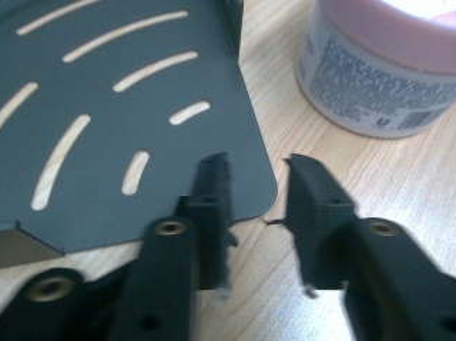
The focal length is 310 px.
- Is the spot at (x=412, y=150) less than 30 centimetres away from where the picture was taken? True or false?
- True
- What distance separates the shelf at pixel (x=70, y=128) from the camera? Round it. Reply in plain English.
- 16 centimetres, roughly.
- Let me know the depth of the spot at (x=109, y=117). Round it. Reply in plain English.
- That's 16 centimetres.
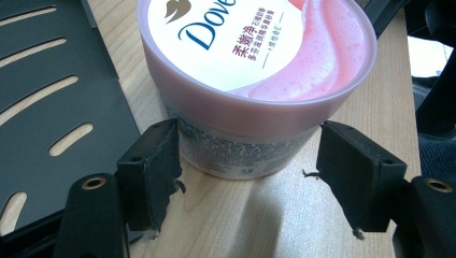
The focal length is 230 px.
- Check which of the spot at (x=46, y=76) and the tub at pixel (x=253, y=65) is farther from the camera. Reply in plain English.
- The spot at (x=46, y=76), I'd say.
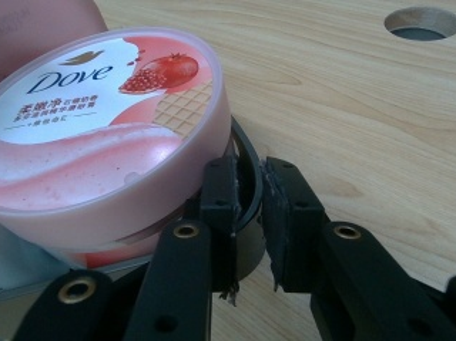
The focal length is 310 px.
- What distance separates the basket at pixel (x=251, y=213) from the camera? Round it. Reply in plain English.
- Looks like 9 centimetres.
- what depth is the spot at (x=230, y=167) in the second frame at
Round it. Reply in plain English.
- Roughly 11 centimetres.
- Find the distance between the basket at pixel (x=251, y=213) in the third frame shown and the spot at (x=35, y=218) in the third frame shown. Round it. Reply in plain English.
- My estimate is 6 centimetres.
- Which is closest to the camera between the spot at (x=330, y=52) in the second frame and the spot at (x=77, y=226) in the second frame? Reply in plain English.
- The spot at (x=77, y=226) in the second frame is closer to the camera.
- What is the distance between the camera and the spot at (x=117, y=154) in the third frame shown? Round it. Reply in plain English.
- Approximately 9 centimetres.
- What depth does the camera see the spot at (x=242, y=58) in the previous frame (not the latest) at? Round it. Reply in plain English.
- Maybe 7 centimetres.
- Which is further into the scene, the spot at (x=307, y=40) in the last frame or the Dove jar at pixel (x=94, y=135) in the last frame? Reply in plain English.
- The spot at (x=307, y=40) in the last frame is the farther one.
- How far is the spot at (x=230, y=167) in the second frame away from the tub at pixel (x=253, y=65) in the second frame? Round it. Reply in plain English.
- 5 centimetres or so.
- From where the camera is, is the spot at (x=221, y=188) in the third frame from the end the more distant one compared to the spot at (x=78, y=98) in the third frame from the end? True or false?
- False
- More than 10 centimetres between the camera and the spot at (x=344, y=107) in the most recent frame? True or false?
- True
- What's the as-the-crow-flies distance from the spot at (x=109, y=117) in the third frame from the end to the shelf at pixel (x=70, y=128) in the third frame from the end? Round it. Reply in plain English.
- Best guess: 2 centimetres.
